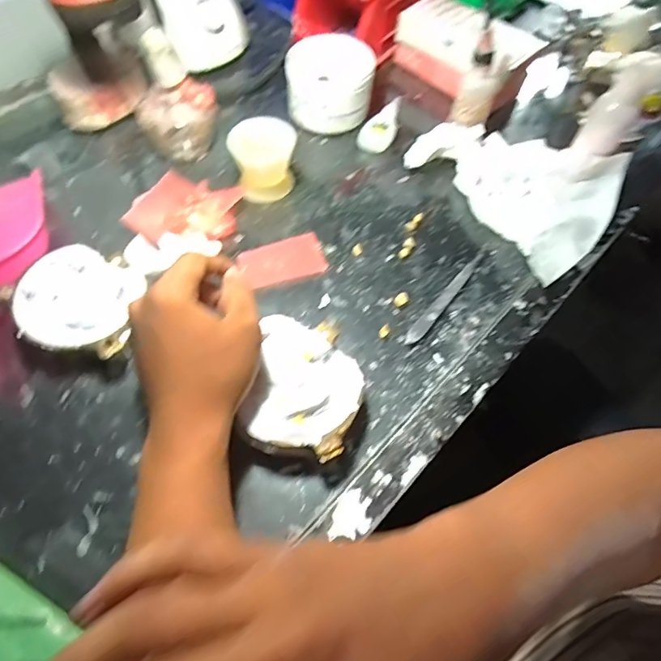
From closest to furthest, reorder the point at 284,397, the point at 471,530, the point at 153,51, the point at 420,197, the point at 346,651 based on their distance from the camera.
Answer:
the point at 346,651, the point at 471,530, the point at 284,397, the point at 153,51, the point at 420,197

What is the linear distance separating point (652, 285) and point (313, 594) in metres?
1.490

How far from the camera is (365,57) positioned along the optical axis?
492mm

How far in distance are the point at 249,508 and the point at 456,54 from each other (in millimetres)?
512

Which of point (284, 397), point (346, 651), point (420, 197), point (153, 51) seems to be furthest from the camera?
point (420, 197)

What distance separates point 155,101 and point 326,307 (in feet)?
0.854

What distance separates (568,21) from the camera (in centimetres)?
56.9

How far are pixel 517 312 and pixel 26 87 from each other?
612 millimetres

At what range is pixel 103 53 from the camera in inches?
18.90

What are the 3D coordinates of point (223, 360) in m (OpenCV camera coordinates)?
(-0.067, 0.019, 0.288)

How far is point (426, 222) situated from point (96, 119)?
37.1 cm

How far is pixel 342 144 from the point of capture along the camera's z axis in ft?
1.694

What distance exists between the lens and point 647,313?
1.329 m

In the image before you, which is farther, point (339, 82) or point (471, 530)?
point (339, 82)

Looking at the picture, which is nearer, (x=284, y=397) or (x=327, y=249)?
(x=284, y=397)

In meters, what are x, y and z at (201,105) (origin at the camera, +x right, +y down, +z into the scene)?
(-0.128, -0.223, 0.454)

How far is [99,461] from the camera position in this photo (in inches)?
13.18

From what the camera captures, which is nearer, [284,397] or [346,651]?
[346,651]

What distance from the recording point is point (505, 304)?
42.1cm

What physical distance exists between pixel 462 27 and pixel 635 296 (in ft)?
3.760

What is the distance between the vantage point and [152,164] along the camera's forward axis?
1.611ft

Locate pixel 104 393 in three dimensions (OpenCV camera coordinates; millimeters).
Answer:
(-178, 49, 360)

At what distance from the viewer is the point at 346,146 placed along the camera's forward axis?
515mm
